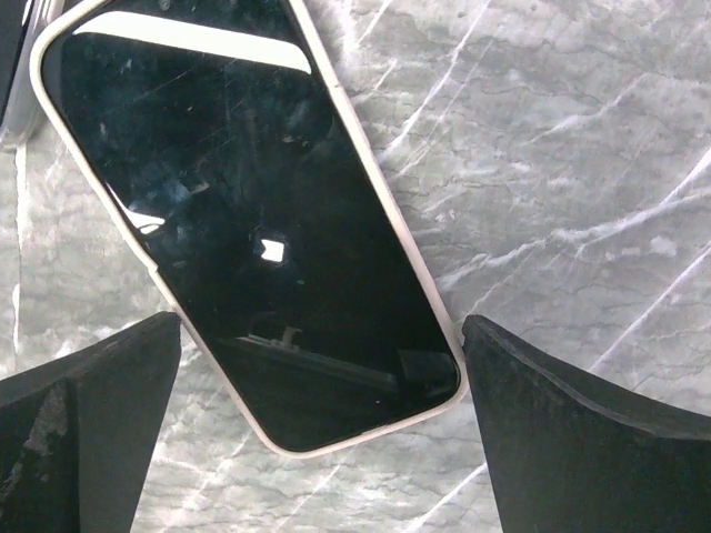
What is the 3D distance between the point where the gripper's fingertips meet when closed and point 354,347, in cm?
1.6

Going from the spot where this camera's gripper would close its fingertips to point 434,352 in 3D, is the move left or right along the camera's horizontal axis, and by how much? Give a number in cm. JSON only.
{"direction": "right", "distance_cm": 3.7}

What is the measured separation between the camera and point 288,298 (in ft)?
0.496

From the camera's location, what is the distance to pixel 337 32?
0.132m

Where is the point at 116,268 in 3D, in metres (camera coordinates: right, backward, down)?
(-0.080, -0.156, 0.001)

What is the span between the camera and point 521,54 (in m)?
0.134

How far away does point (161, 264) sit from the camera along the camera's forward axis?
148 millimetres

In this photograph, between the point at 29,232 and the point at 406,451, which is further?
the point at 406,451

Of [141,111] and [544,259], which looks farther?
[544,259]

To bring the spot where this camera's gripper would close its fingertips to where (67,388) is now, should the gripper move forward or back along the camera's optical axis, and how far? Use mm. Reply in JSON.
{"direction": "back", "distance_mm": 61}

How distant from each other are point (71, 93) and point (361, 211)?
0.087 meters

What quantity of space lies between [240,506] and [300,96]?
0.512 feet

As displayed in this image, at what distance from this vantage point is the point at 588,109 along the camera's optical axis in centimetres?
13.8

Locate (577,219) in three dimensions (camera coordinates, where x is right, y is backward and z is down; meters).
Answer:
(0.067, -0.148, -0.014)

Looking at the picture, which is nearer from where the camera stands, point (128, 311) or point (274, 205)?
point (274, 205)

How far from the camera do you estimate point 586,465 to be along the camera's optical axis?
0.250 feet

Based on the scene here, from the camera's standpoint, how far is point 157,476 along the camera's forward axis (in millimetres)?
185

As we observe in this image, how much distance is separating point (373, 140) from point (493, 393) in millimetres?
77

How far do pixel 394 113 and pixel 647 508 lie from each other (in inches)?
4.34

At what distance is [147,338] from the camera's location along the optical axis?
12.3 centimetres

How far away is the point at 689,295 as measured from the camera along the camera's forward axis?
0.156 meters

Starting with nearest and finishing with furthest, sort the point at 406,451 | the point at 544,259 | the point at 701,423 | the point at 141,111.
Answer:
the point at 701,423 < the point at 141,111 < the point at 544,259 < the point at 406,451

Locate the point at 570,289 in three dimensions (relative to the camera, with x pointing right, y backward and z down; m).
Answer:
(0.068, -0.156, 0.007)

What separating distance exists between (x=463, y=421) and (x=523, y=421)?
0.250ft

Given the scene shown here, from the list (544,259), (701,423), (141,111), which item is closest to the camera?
(701,423)

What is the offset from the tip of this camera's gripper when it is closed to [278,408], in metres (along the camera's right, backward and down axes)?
(-0.015, -0.016, 0.031)

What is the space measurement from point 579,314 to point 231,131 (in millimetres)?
123
